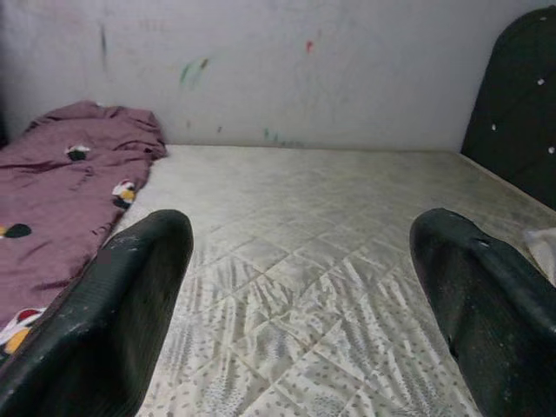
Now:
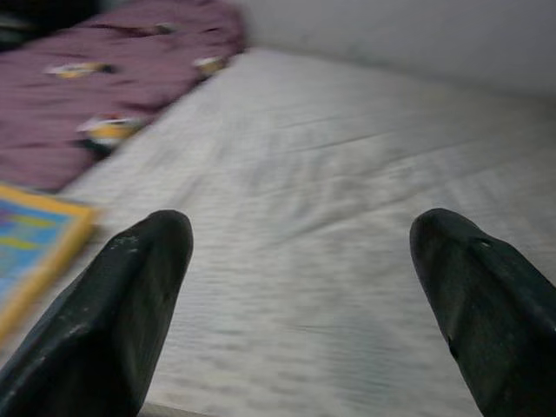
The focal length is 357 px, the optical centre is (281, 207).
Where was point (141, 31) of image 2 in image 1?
[54, 163]
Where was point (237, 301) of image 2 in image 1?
out of view
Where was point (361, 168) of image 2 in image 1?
[282, 306]
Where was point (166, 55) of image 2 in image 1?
[82, 190]
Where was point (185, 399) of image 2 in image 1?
out of view
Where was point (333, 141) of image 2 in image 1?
[254, 272]
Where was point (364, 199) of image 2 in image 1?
[285, 354]
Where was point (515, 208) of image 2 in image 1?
[420, 319]
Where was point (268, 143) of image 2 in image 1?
[191, 297]
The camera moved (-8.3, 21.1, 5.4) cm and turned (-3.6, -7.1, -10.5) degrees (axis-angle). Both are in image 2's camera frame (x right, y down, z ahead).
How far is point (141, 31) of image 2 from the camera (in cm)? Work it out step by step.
Match in image 1: (54, 163)
Lens distortion: small
With the camera's turn undone = (54, 163) rotated by (3.6, 7.1, 10.5) degrees = (122, 109)
Parallax in y = 109 - 31 = 78 px
Pixels from centre = 109 - 207 = -98 px
Depth = (focal length · move down - pixels from centre · move ahead) / parallax = (357 · 21.1 - (-98) · 5.4) / 78 = (7532.7 - (-529.2)) / 78 = 8061.9 / 78 = 103.4 cm
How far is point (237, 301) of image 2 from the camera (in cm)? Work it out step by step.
Match in image 1: out of view, so can't triangulate
Estimated depth ≈ 32.2 cm
